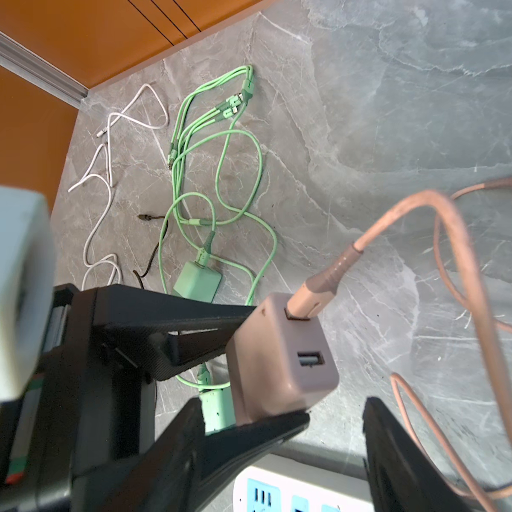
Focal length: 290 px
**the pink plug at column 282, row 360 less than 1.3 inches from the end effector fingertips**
yes

